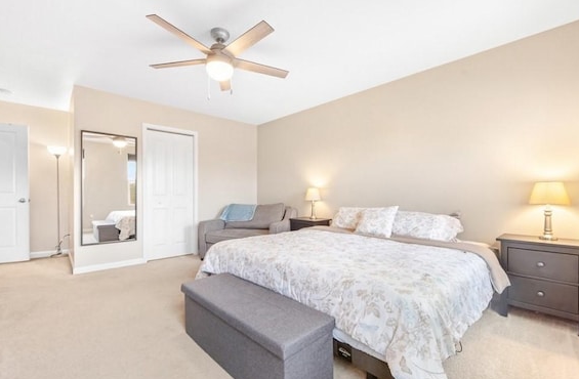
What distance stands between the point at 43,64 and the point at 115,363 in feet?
10.9

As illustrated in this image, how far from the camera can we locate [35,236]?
4426mm

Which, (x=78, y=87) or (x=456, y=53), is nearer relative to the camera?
(x=456, y=53)

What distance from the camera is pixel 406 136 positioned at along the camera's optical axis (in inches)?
141

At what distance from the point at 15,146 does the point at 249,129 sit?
3944mm

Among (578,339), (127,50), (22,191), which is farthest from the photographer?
(22,191)

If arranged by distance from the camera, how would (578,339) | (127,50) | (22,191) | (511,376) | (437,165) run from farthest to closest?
1. (22,191)
2. (437,165)
3. (127,50)
4. (578,339)
5. (511,376)

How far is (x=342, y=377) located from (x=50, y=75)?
178 inches

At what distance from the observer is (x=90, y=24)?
90.4 inches

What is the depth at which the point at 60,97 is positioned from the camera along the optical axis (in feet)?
13.4

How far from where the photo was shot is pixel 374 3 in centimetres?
219

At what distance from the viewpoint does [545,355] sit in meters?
1.89

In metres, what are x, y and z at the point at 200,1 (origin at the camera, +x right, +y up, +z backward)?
(-0.69, 1.45, -2.08)

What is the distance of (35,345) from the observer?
1854mm

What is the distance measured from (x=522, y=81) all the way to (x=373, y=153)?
5.45ft

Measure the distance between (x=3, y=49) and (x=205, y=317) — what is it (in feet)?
11.2

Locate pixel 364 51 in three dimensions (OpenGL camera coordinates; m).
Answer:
(0.78, 1.45, -2.91)

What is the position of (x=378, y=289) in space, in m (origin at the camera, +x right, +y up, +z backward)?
(0.49, -0.55, -1.49)

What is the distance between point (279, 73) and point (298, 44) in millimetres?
409

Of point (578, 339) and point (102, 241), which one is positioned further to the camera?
point (102, 241)

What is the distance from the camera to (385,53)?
9.75ft

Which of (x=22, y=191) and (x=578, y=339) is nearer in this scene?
(x=578, y=339)

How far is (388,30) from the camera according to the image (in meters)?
2.54
